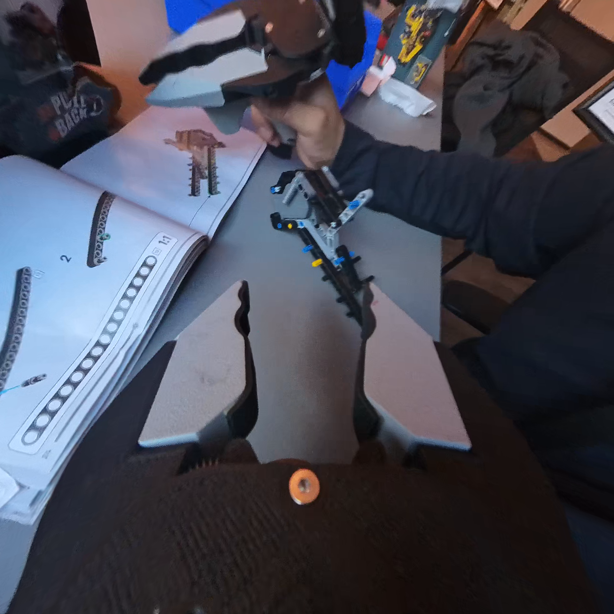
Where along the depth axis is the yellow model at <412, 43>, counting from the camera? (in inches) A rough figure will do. 24 in from the camera.
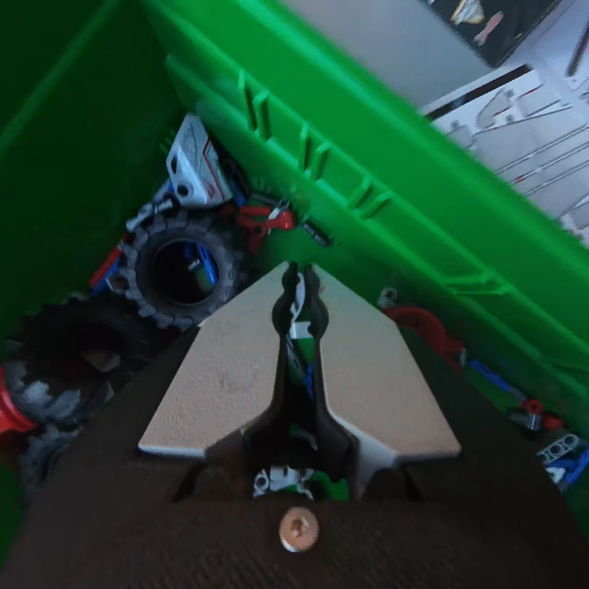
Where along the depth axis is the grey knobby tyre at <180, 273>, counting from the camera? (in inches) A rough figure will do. 6 in from the camera.
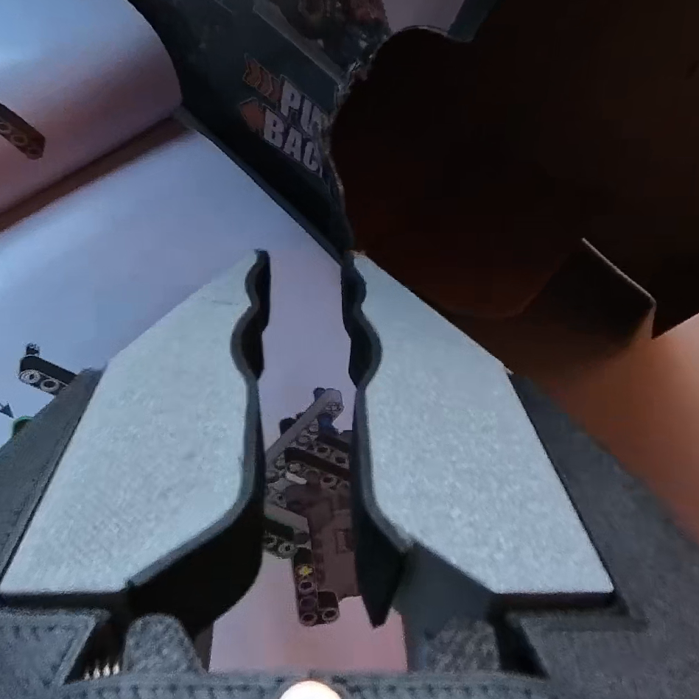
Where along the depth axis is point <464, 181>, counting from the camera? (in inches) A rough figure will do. 9 in from the camera.
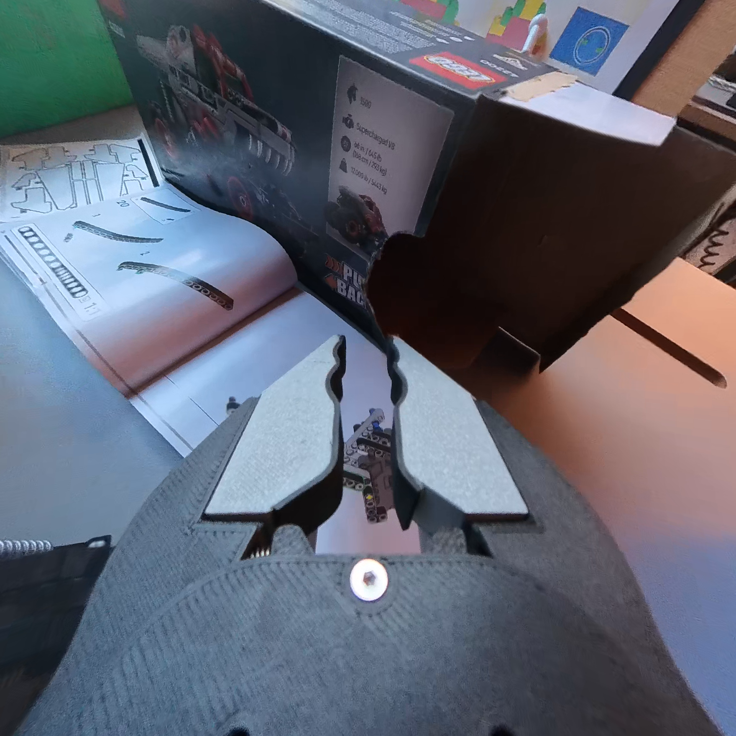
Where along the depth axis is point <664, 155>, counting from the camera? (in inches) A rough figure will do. 5 in from the camera.
